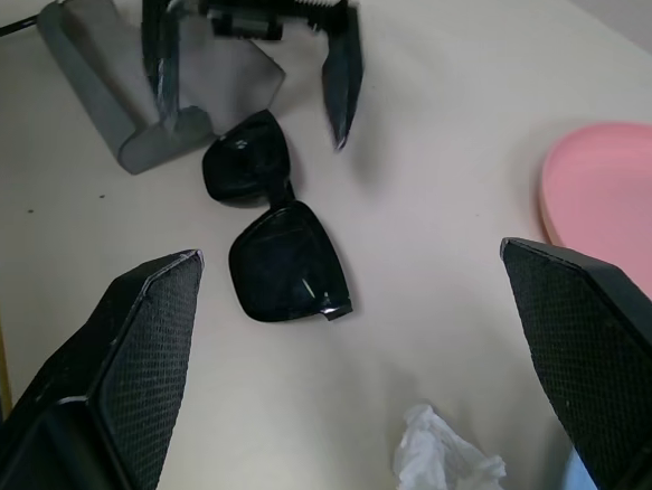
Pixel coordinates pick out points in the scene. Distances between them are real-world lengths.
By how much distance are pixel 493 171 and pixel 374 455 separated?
0.21 meters

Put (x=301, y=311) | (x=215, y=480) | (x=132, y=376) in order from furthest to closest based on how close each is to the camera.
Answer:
1. (x=301, y=311)
2. (x=215, y=480)
3. (x=132, y=376)

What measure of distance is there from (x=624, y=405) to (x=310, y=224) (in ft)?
0.58

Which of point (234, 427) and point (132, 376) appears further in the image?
point (234, 427)

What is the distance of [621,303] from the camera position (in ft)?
0.22

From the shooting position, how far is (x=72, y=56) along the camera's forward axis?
268 mm

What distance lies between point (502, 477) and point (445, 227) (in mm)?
135

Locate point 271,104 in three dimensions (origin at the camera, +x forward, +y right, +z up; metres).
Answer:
(0.305, -0.038, 0.098)

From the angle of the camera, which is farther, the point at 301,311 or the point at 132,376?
the point at 301,311

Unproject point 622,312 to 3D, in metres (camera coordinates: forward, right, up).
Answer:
(0.066, 0.043, -0.010)

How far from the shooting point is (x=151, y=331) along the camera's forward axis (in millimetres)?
70

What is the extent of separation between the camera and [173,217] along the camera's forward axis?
24.4 centimetres

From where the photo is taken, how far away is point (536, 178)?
313 mm

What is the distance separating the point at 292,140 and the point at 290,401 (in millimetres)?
169

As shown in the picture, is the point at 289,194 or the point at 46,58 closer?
the point at 289,194

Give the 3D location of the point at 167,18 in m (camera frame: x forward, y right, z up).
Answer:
(0.199, -0.073, 0.105)

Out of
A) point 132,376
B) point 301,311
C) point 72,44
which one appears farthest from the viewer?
point 72,44

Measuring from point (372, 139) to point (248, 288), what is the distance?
146mm

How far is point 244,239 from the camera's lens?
0.23 meters

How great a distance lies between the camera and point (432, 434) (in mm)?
190

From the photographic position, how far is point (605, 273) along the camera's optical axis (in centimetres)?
7.4

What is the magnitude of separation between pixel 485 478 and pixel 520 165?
21.7cm

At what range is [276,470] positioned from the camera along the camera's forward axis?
7.09 inches
